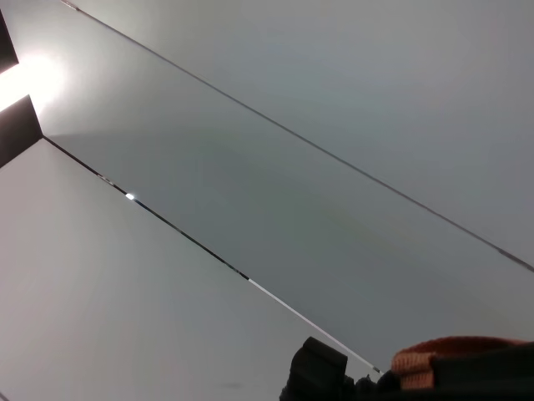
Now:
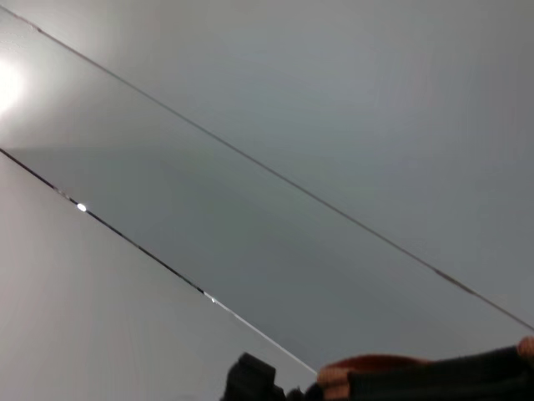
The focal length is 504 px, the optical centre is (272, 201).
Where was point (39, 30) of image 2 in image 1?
[78, 9]
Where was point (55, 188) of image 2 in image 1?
[99, 174]
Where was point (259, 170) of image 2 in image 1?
[307, 148]
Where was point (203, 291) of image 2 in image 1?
[247, 278]
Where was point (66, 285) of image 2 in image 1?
[112, 271]
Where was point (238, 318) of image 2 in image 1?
[284, 305]
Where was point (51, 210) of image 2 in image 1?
[95, 196]
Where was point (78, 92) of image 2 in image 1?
[119, 73]
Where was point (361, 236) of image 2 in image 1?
[419, 217]
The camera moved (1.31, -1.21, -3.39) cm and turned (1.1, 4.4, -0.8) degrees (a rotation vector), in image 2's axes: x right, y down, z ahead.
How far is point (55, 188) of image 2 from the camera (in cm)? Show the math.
Same point in image 1: (99, 174)
Lens distortion: small
Without the rotation = (99, 174) rotated by (-1.1, -4.4, 0.8) degrees = (55, 180)
Disparity in y = 180 - 188 = -8 px, too small to triangulate
Estimated depth ≈ 102.4 cm
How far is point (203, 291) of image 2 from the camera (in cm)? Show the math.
Same point in image 1: (247, 278)
Lens distortion: small
Without the rotation = (247, 278) rotated by (-1.1, -4.4, 0.8) degrees = (207, 288)
Disparity in x = 207 - 203 = 4 px, too small to triangulate
Estimated depth ≈ 95.5 cm
